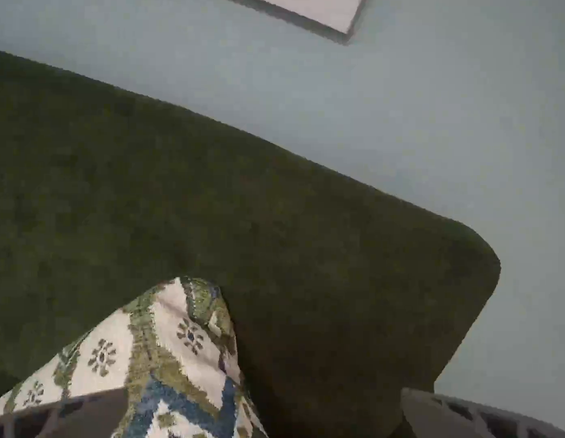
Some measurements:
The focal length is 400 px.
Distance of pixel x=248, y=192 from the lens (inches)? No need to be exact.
17 inches
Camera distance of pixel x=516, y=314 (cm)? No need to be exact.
87 centimeters
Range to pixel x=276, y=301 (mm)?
447 millimeters
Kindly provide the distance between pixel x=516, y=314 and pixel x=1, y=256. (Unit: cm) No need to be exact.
100 centimeters
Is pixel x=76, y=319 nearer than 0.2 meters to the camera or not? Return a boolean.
false
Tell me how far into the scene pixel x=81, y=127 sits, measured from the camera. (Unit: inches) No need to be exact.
17 inches
